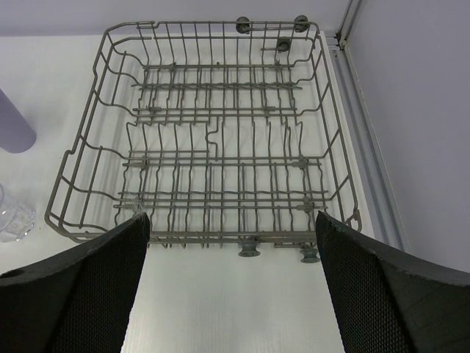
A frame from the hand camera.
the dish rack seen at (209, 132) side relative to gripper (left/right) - left
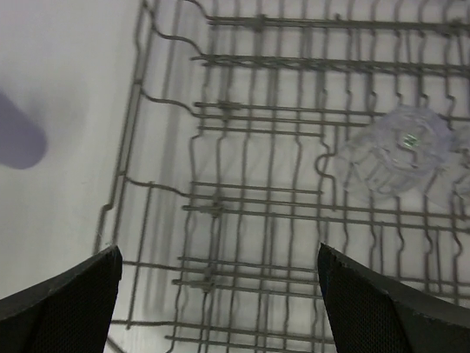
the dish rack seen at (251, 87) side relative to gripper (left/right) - right
